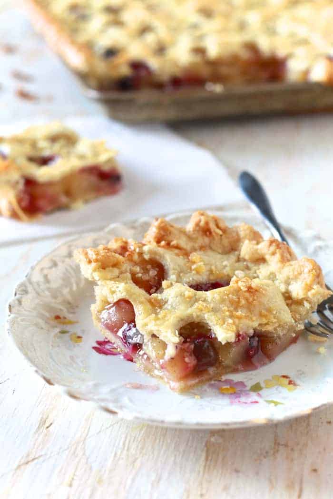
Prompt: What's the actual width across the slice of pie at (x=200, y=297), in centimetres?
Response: 9.8 centimetres

